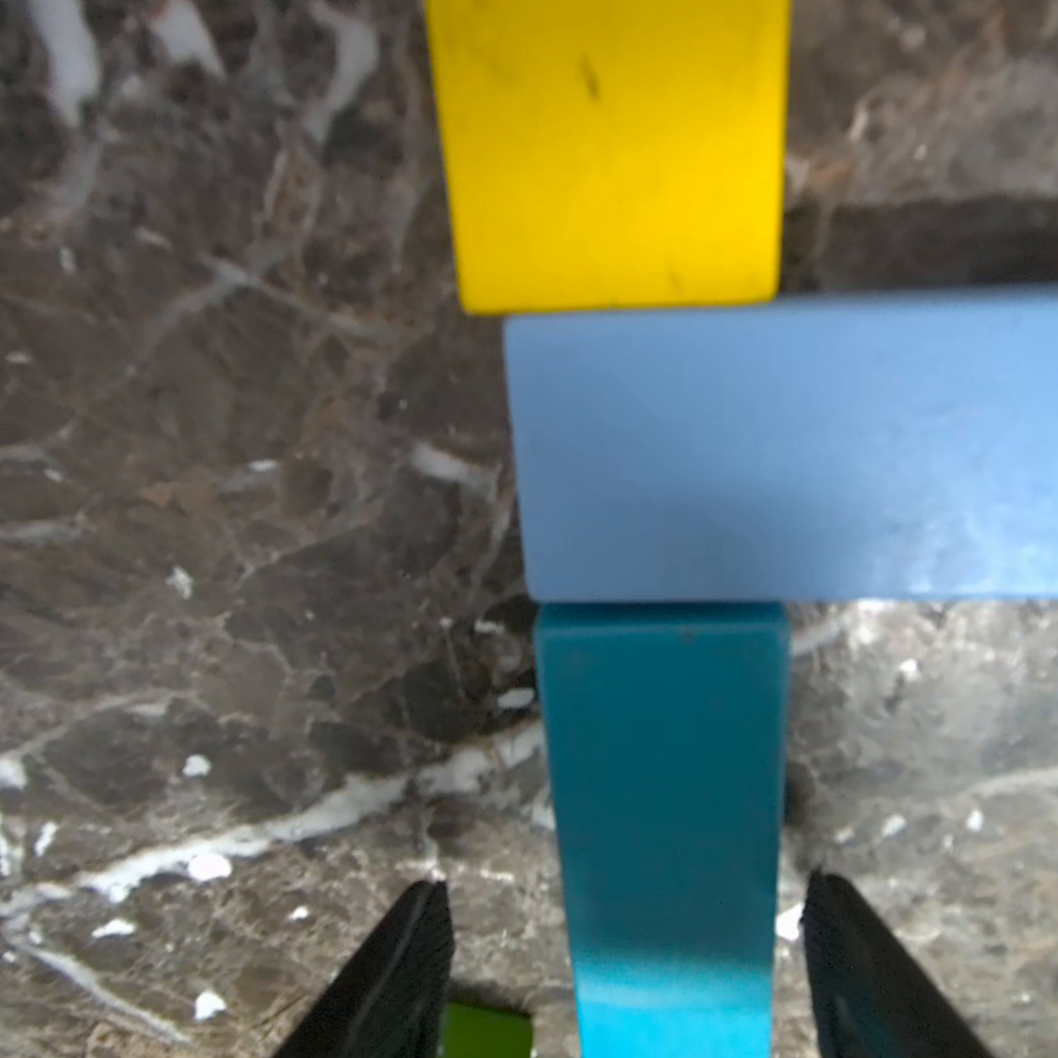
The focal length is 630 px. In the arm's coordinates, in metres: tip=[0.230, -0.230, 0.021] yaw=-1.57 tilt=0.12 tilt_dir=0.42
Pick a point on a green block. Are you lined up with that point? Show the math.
Green block: pixel (485, 1042)
Going straight down, the gripper lands at: (618, 904)
Error right in the picture ≈ -0.023 m
Error up in the picture ≈ -0.034 m
Picture right, in the arm's axes = (cos(yaw), sin(yaw)) = (cos(-1.57), sin(-1.57)) = (0.001, -1.000)
Picture up, in the arm's axes = (-sin(yaw), cos(yaw)) = (1.000, 0.001)
Move = error right × picture right + error up × picture up = -0.023 × (0.001, -1.000) + (-0.034) × (1.000, 0.001) = (-0.034, 0.023) m
Target = tip + move = (0.230, -0.230) + (-0.034, 0.023) = (0.196, -0.207) m
Distance to move = √((-0.034)² + 0.023²) = 0.041 m
Lined up (within 0.02 m)? 0.041 ≥ 0.02, so no
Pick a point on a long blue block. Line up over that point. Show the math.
Long blue block: pixel (805, 448)
Going straight down, the gripper lands at: (618, 904)
Error right in the picture ≈ 0.019 m
Error up in the picture ≈ 0.068 m
Picture right, in the arm's axes = (cos(yaw), sin(yaw)) = (cos(-1.57), sin(-1.57)) = (0.001, -1.000)
Picture up, in the arm's axes = (-sin(yaw), cos(yaw)) = (1.000, 0.001)
Move = error right × picture right + error up × picture up = 0.019 × (0.001, -1.000) + 0.068 × (1.000, 0.001) = (0.068, -0.019) m
Target = tip + move = (0.230, -0.230) + (0.068, -0.019) = (0.298, -0.249) m
Distance to move = √(0.068² + (-0.019)²) = 0.071 m
Lined up before the move (within 0.02 m)? 0.071 ≥ 0.02, so no
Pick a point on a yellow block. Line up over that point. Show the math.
Yellow block: pixel (610, 107)
Going straight down, the gripper lands at: (618, 904)
Error right in the picture ≈ 0.001 m
Error up in the picture ≈ 0.094 m
Picture right, in the arm's axes = (cos(yaw), sin(yaw)) = (cos(-1.57), sin(-1.57)) = (0.001, -1.000)
Picture up, in the arm's axes = (-sin(yaw), cos(yaw)) = (1.000, 0.001)
Move = error right × picture right + error up × picture up = 0.001 × (0.001, -1.000) + 0.094 × (1.000, 0.001) = (0.094, -0.001) m
Target = tip + move = (0.230, -0.230) + (0.094, -0.001) = (0.324, -0.231) m
Distance to move = √(0.094² + (-0.001)²) = 0.094 m
Lined up before the move (within 0.02 m)? 0.094 ≥ 0.02, so no
